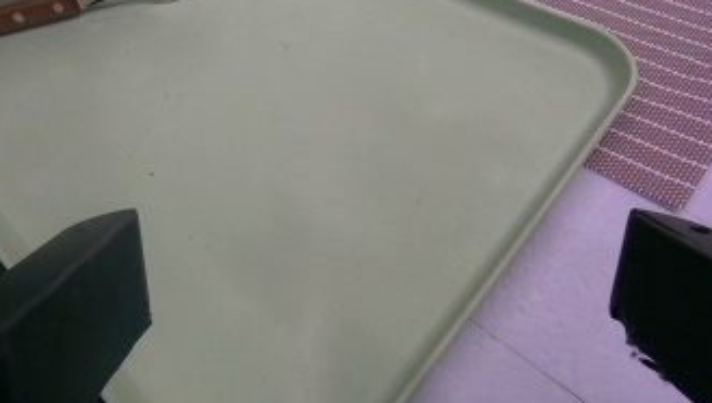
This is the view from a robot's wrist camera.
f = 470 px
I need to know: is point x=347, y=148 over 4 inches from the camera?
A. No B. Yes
B.
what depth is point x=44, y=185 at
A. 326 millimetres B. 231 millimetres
B.
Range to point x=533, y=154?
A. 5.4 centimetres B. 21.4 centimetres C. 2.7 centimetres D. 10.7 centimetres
B.
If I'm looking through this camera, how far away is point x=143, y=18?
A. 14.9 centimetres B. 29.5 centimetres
B.
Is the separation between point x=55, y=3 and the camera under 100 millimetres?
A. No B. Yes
A.
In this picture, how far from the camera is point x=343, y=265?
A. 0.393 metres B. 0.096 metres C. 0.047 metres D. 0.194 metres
D.
